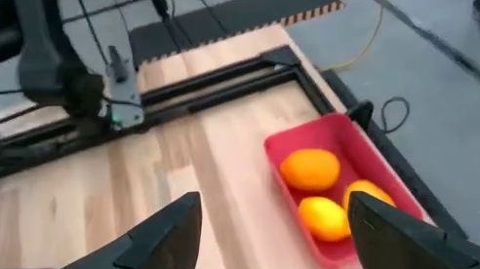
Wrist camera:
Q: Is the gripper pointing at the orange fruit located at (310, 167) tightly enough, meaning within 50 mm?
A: nope
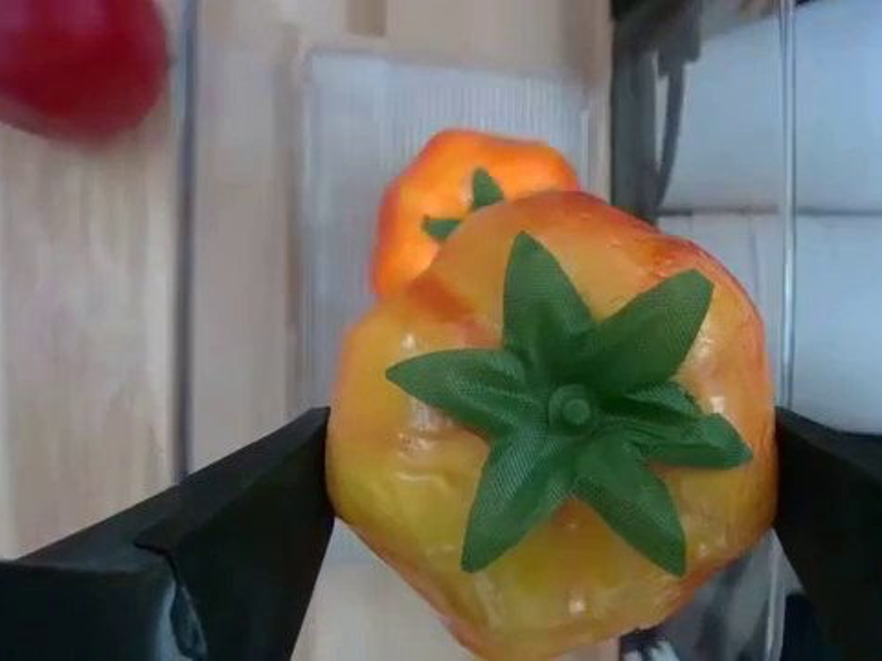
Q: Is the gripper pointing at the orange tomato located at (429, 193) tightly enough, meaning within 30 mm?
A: nope
